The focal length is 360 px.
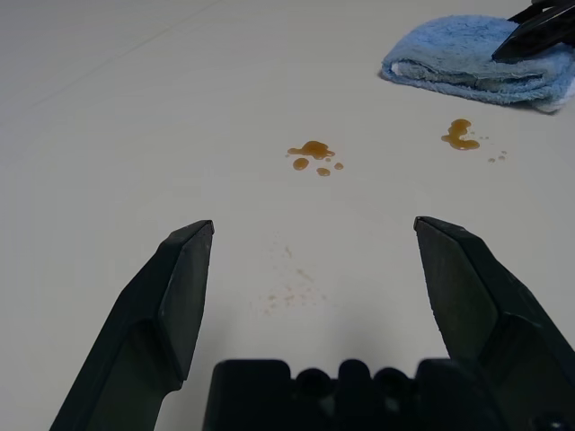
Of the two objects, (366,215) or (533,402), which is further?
(366,215)

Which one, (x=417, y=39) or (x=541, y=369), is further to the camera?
(x=417, y=39)

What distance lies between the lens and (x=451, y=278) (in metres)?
0.10

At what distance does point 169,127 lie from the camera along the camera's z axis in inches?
13.44

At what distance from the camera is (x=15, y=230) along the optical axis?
9.90 inches

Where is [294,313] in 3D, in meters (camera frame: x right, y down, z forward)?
(0.003, 0.054, 0.196)

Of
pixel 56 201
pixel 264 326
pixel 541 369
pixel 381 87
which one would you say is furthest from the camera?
pixel 381 87

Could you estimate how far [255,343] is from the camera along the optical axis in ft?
0.60

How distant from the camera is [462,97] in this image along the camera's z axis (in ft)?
1.16

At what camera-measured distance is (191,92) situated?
392mm

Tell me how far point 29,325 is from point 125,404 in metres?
0.17

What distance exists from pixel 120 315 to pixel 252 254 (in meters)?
0.15

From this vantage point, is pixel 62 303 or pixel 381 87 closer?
pixel 62 303

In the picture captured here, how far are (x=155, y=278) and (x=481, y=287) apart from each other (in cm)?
7.8

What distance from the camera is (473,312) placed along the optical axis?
3.27 inches

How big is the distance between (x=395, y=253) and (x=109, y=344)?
0.18 m

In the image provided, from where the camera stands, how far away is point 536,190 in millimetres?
254

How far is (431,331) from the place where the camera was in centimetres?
18.4

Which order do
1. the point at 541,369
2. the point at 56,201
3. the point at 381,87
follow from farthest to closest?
the point at 381,87 > the point at 56,201 > the point at 541,369

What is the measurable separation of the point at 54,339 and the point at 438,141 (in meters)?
0.31

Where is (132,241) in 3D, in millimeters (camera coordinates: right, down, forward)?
(-106, 17, 240)

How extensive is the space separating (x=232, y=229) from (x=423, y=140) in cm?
18.3

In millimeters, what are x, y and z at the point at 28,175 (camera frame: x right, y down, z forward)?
(-219, -34, 296)
